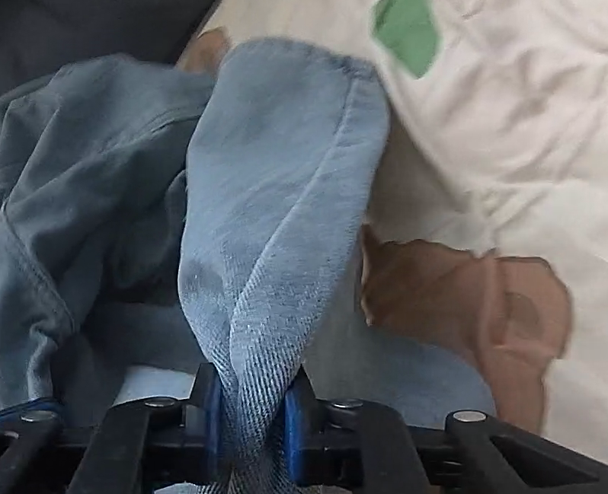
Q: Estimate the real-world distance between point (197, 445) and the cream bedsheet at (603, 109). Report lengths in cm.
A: Estimated: 29.6 cm.
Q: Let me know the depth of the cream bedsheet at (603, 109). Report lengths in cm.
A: Maybe 28.5 cm.
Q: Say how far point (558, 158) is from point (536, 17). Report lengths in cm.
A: Close to 9.7 cm.
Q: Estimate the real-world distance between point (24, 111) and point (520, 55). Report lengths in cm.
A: Around 33.6 cm, point to point.
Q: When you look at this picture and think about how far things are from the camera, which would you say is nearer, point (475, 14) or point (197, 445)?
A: It's point (197, 445).
